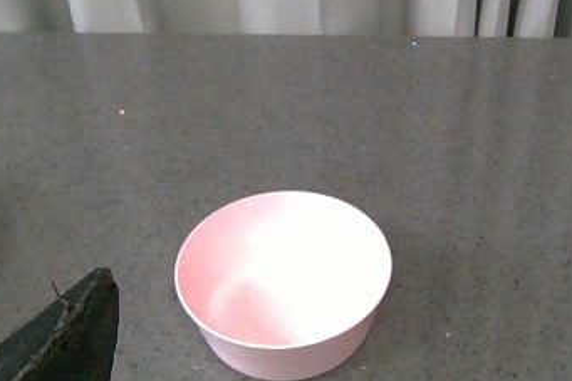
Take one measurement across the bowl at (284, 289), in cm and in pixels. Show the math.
Real span ≈ 11.7 cm
Edges: (235, 368), (321, 195)
Span in the image = sqrt((321 - 235)^2 + (368 - 195)^2) = 193 px
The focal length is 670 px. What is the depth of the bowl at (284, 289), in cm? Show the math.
Distance = focal length * real span / span in the image = 670 * 11.7 / 193 = 40.6 cm
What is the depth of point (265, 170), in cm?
51.8
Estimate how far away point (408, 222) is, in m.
0.465
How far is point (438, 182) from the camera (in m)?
0.504
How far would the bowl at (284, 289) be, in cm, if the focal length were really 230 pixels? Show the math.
Distance = focal length * real span / span in the image = 230 * 11.7 / 193 = 13.9 cm
